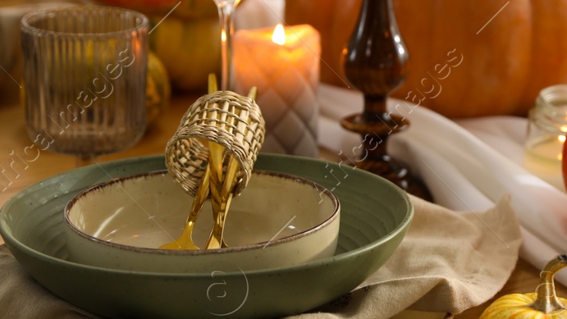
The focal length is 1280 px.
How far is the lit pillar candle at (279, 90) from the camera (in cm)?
112.3
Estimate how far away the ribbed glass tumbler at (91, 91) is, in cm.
107.0
